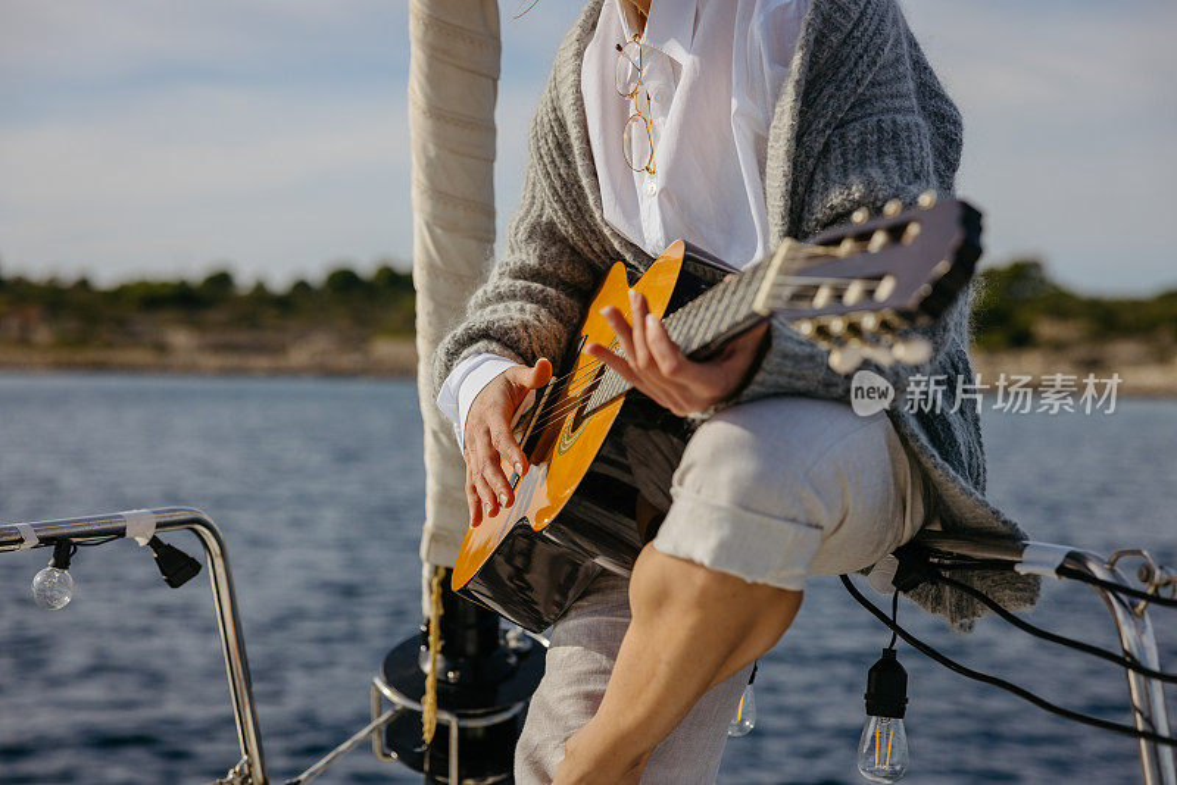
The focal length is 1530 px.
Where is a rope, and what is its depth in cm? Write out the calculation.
Position in the image: (433, 659)
Edge pixels: (427, 743), (439, 568)
Span in the image = sqrt((439 - 427)^2 + (743 - 568)^2) = 175 px
Real span ≈ 23.7 cm
Distance from the camera = focal length * real span / span in the image = 1530 * 23.7 / 175 = 207.2 cm
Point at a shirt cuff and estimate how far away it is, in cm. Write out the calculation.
Position in the image: (468, 387)
Edge pixels: (447, 416), (492, 355)
Span in the image = sqrt((492 - 447)^2 + (416 - 355)^2) = 76 px
Real span ≈ 9.0 cm
Distance from the camera = focal length * real span / span in the image = 1530 * 9.0 / 76 = 181.2 cm
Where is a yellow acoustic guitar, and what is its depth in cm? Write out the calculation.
Position in the image: (648, 441)
Edge pixels: (453, 578), (961, 203)
Span in the image = sqrt((961 - 453)^2 + (578 - 203)^2) = 631 px
Real span ≈ 64.2 cm
Distance from the camera = focal length * real span / span in the image = 1530 * 64.2 / 631 = 155.7 cm
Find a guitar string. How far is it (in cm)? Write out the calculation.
Position in the image: (590, 388)
Edge pixels: (531, 424), (843, 280)
Span in the image = sqrt((843 - 531)^2 + (424 - 280)^2) = 344 px
Real span ≈ 38.5 cm
Distance from the camera = focal length * real span / span in the image = 1530 * 38.5 / 344 = 171.2 cm
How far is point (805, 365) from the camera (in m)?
1.418
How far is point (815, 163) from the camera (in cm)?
155.6
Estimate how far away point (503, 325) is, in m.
1.841
